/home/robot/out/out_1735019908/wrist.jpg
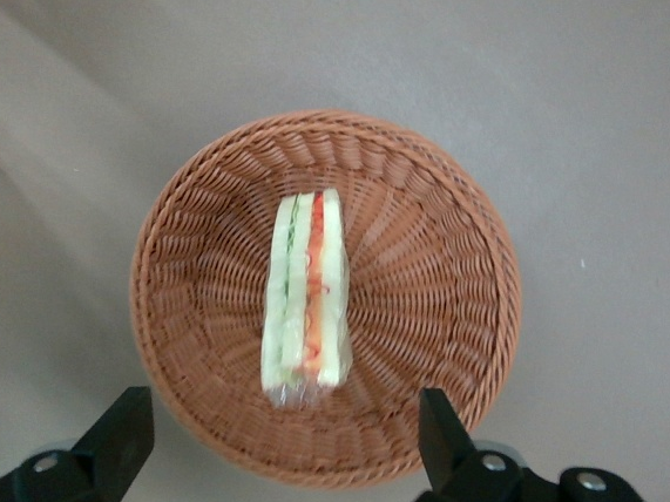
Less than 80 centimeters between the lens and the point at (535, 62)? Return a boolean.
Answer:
true
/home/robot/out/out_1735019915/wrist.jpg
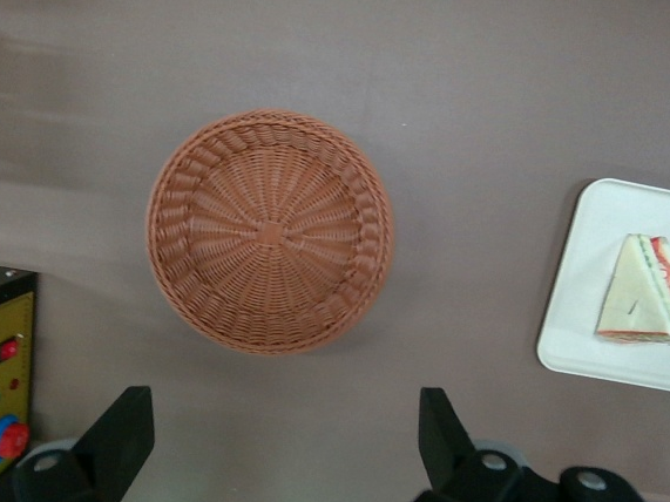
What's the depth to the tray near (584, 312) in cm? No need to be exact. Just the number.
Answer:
62
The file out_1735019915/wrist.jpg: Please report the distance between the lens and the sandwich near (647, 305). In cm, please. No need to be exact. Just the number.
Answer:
61
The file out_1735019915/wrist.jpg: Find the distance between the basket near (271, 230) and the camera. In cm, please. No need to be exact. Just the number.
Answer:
58
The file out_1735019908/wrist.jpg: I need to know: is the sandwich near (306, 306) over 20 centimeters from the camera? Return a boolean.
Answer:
true
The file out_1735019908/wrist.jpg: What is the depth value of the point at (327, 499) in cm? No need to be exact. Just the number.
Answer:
43
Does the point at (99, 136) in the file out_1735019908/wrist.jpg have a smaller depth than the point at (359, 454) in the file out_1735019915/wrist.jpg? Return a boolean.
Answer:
true
